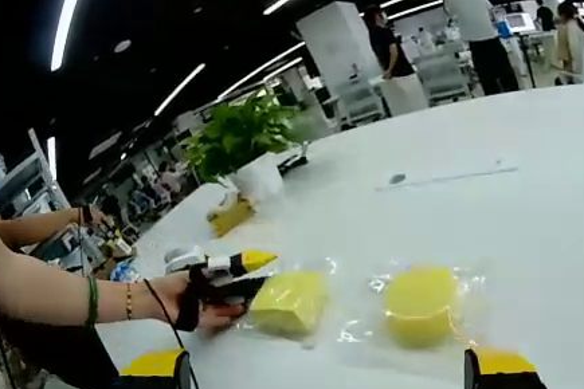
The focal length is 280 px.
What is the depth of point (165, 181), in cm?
504.6
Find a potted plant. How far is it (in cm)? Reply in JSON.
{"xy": [234, 148], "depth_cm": 69.0}
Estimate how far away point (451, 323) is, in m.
0.234
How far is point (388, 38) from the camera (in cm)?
208.6
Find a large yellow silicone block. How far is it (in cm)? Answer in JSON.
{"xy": [290, 301], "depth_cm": 33.2}
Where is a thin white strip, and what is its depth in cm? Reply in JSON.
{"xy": [200, 66], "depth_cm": 413.7}
